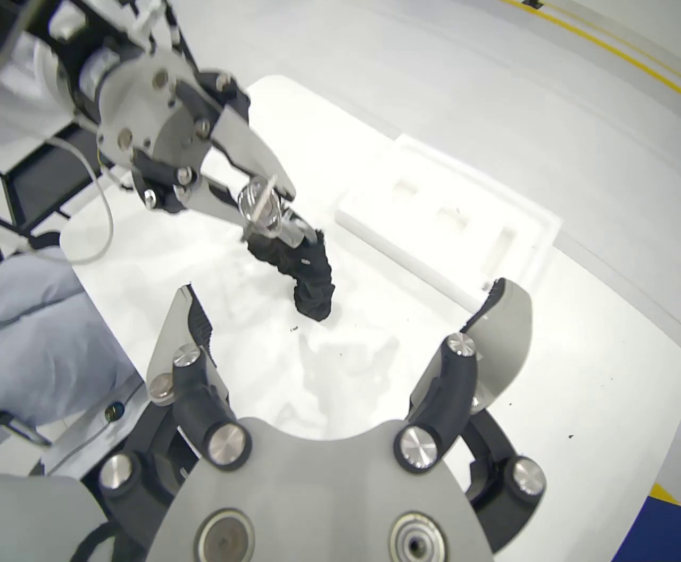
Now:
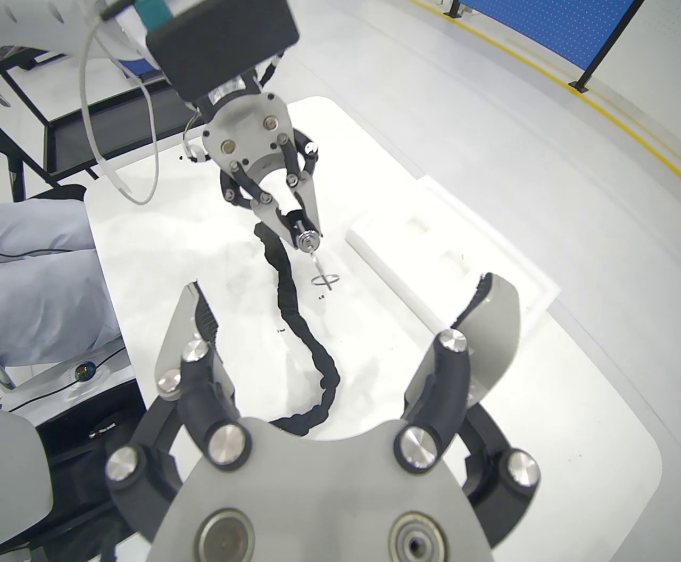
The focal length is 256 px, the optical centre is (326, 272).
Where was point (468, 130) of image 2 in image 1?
[432, 74]
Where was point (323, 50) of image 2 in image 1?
[263, 24]
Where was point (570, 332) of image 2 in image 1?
[574, 257]
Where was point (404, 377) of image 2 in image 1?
[426, 344]
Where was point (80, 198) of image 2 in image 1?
[56, 243]
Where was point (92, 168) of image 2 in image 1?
[62, 208]
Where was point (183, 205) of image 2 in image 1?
[161, 225]
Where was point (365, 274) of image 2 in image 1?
[363, 251]
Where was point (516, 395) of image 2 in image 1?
[539, 335]
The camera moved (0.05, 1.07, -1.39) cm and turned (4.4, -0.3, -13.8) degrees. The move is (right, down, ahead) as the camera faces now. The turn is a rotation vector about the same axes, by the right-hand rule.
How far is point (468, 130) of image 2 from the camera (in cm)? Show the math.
Match in image 1: (432, 74)
Lens distortion: too large to triangulate
Depth ≈ 155.0 cm
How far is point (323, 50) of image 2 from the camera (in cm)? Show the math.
Match in image 1: (263, 24)
Lens distortion: too large to triangulate
Depth ≈ 195.6 cm
